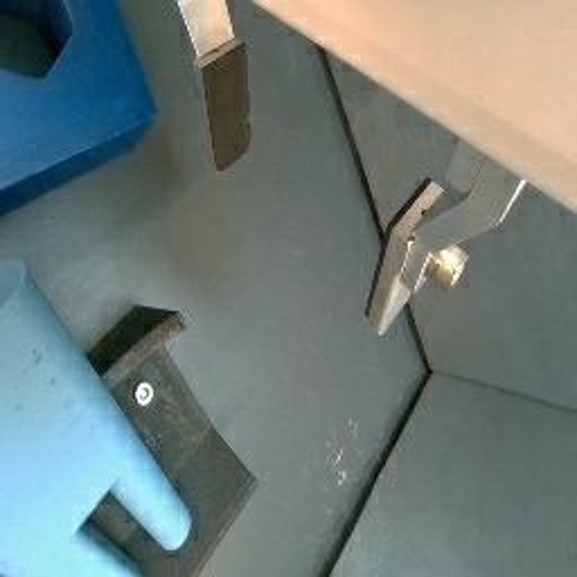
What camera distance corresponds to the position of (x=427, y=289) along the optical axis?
345 mm

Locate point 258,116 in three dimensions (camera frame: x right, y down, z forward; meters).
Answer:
(-0.018, -0.096, 0.261)

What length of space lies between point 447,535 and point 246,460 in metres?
0.19

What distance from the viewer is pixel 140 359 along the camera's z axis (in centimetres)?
15.1

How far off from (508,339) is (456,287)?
70 mm

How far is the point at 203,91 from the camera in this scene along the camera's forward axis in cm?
12.3

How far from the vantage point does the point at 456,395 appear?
36.6cm

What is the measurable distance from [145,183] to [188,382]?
0.320 feet

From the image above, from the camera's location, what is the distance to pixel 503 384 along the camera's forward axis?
1.206 ft

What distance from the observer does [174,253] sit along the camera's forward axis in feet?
0.73

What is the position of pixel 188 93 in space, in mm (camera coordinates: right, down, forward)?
(-61, -96, 230)

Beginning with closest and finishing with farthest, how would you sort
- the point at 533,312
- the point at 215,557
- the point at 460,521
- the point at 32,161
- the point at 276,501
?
the point at 32,161 < the point at 215,557 < the point at 276,501 < the point at 460,521 < the point at 533,312

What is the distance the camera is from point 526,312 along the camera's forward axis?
1.107 feet

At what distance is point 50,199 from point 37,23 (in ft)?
0.22

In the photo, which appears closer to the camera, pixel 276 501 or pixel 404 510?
pixel 276 501

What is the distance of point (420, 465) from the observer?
0.33 m

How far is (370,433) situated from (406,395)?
60 mm

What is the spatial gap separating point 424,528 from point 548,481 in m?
0.13

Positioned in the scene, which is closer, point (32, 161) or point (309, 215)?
point (32, 161)

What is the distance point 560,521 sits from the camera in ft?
1.05

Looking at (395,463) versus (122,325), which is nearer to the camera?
(122,325)

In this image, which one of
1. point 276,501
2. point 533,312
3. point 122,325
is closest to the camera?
point 122,325

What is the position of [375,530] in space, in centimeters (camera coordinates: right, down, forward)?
(8.1, 15.8, 30.3)
